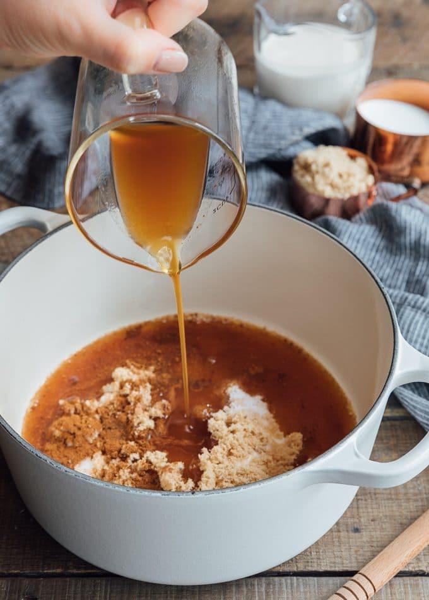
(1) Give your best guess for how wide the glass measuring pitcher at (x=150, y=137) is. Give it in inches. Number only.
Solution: 3.4
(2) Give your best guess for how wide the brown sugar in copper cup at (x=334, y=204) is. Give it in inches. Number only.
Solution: 2.2
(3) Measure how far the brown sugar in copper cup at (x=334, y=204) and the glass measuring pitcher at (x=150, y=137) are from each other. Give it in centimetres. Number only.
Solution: 22.7
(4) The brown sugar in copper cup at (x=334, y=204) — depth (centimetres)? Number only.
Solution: 72.1
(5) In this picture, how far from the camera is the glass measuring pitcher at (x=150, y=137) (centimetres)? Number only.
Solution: 52.1
